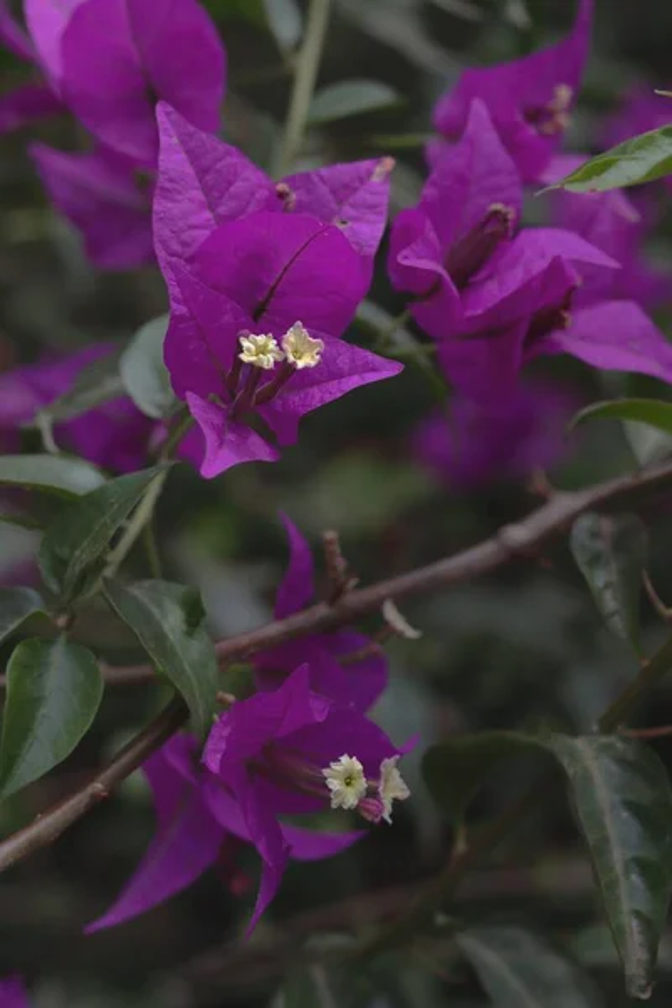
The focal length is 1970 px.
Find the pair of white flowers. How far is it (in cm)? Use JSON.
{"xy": [358, 783], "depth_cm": 34.8}
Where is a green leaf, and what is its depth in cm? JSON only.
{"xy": [173, 639], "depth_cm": 34.5}
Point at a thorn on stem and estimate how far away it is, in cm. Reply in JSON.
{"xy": [336, 568], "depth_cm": 37.4}
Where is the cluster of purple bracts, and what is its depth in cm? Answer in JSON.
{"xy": [271, 765], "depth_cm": 36.3}
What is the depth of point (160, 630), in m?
0.346
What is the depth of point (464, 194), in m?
0.390
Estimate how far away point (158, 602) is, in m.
0.354
